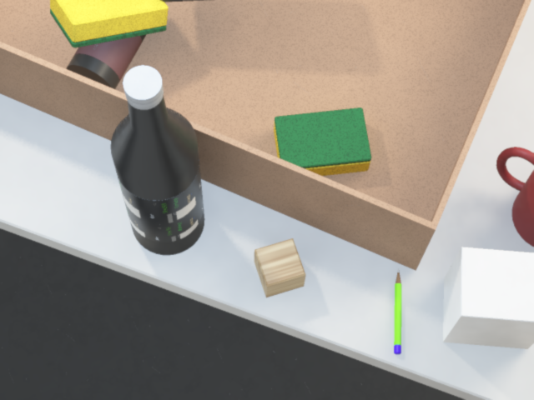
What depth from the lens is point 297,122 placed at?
111.1 centimetres

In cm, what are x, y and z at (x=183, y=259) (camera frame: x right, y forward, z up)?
(-8.6, 108.9, -6.1)

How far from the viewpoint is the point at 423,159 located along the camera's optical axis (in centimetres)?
113.3

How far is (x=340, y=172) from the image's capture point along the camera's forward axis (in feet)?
3.67

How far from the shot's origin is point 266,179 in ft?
3.43

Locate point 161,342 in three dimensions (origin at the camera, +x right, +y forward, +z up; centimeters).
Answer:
(-17.8, 179.9, -24.2)

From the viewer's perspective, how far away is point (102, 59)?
111.0 cm

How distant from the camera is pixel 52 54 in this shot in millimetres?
1172

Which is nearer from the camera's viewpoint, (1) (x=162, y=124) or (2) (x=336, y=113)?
(1) (x=162, y=124)

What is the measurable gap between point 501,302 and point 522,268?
4.0 centimetres

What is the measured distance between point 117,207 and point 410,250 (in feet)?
1.00

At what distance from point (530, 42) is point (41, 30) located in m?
0.55

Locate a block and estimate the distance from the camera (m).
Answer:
(279, 267), 1.045 m

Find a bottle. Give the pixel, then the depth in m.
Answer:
(158, 167), 0.904 m

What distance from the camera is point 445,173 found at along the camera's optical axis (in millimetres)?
1128

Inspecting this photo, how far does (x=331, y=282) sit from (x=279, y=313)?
2.44 inches

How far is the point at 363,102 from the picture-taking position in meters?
1.16

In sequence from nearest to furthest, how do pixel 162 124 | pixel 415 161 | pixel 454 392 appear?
pixel 162 124
pixel 454 392
pixel 415 161
